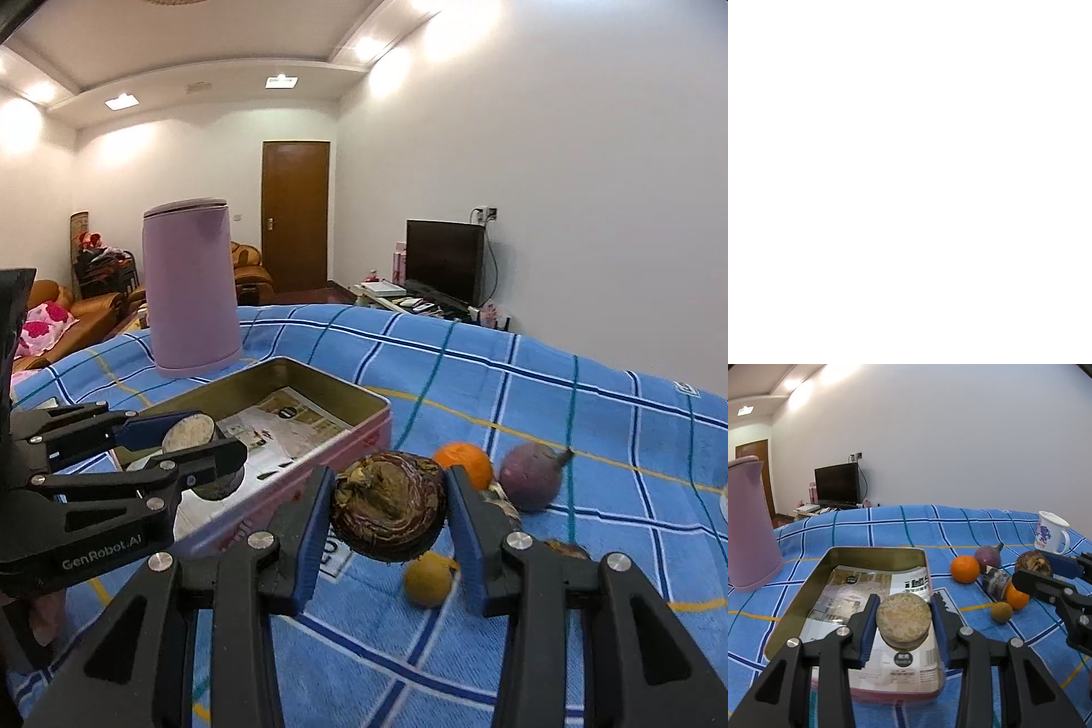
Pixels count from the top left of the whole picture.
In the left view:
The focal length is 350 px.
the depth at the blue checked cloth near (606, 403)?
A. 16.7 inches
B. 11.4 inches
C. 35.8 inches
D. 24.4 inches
B. 11.4 inches
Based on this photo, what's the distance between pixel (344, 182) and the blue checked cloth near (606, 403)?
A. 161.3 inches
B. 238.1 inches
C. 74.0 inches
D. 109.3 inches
A. 161.3 inches
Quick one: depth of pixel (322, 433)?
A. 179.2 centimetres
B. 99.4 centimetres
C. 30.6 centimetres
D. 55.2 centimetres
C. 30.6 centimetres
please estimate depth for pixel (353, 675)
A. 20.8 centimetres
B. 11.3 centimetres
B. 11.3 centimetres
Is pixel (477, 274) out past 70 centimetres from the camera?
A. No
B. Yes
B. Yes
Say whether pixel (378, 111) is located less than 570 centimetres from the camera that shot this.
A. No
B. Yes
B. Yes
